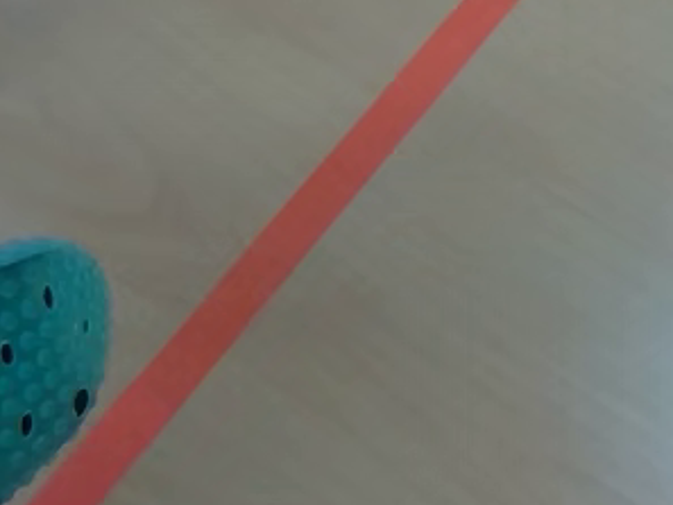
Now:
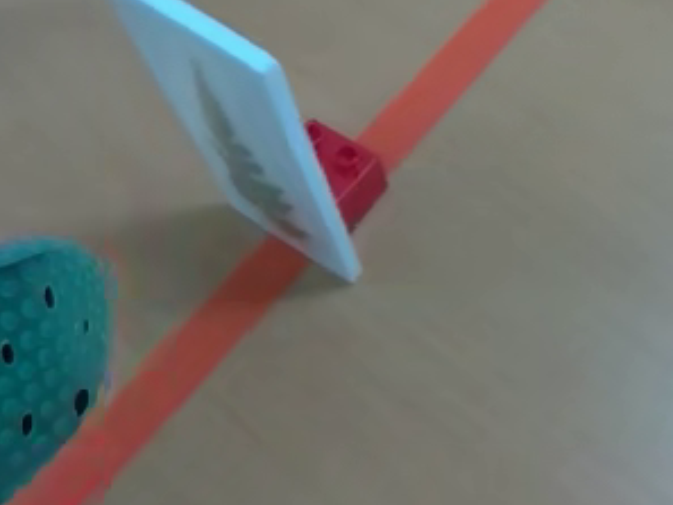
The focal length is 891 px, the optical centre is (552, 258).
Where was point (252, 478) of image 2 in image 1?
[278, 432]
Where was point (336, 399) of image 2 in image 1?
[354, 356]
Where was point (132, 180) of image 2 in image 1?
[149, 159]
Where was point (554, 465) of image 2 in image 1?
[560, 408]
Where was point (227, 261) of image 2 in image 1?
[244, 232]
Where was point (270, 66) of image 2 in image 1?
moved
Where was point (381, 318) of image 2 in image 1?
[393, 280]
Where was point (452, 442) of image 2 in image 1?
[464, 391]
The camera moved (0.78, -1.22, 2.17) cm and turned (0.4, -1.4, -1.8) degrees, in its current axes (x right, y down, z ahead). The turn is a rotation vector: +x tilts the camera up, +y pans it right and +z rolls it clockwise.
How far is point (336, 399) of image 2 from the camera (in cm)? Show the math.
In image 1: (354, 356)
Lens distortion: small
Corrected for the turn = (354, 356) rotated by (-0.4, 1.4, 1.8) degrees = (374, 356)
Parallax in y = 356 − 399 = -43 px
Pixels from centre = 356 − 258 = 98 px
Depth = (focal length × move down − pixels from centre × move ahead) ÷ parallax = (891 × (-1.22) − 98 × 2.17) ÷ (-43) = (-1087.02 − 212.66) ÷ (-43) = -1299.68 ÷ (-43) = 30.2 cm
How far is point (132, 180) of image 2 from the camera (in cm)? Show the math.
In image 1: (149, 159)
Lens distortion: small
Corrected for the turn = (149, 159) rotated by (-0.4, 1.4, 1.8) degrees = (178, 154)
Parallax in x = 178 − 132 = 46 px
Pixels from centre = 178 − 552 = -374 px
Depth = (focal length × move right − pixels from centre × move ahead) ÷ parallax = (891 × 0.78 − (-374) × 2.17) ÷ 46 = (694.98 − (-811.58)) ÷ 46 = 1506.56 ÷ 46 = 32.8 cm
